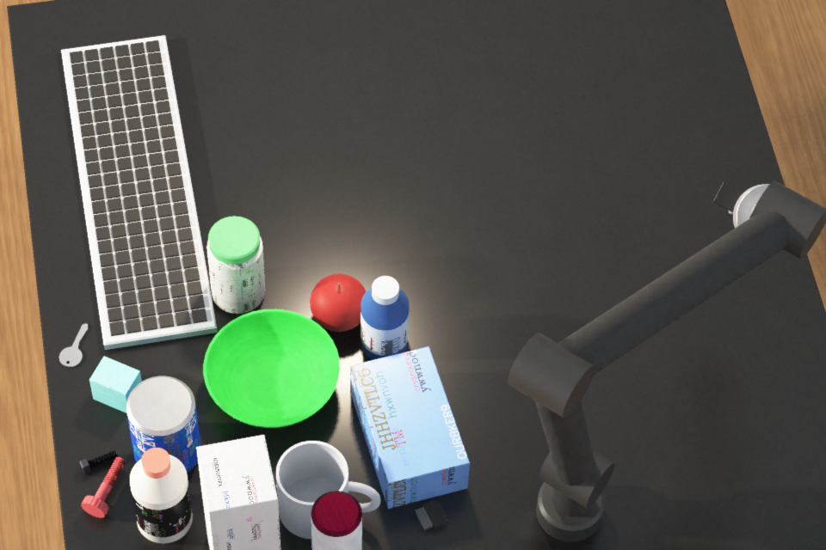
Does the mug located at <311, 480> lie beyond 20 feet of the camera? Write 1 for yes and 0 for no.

0

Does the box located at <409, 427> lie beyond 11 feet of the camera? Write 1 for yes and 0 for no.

0

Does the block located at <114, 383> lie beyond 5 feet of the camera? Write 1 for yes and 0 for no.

1

